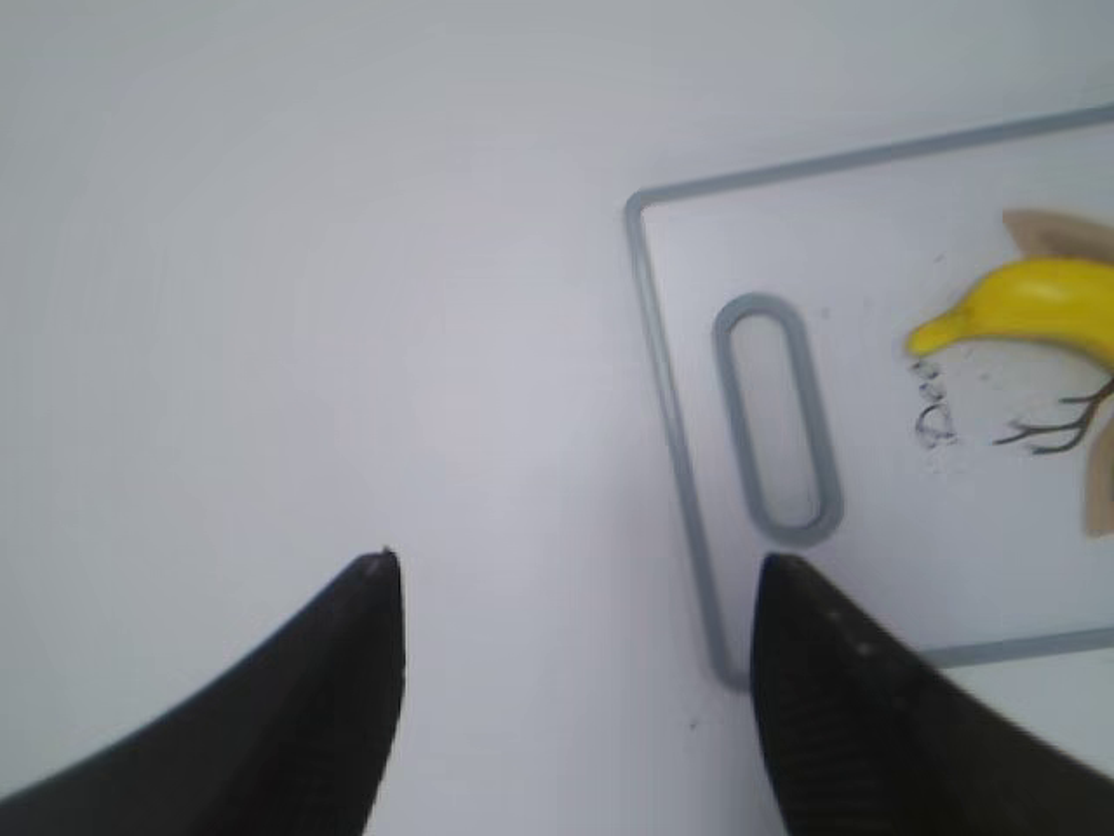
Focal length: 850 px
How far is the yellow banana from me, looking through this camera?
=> 0.329 m
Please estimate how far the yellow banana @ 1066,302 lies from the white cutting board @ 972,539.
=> 0.101 m
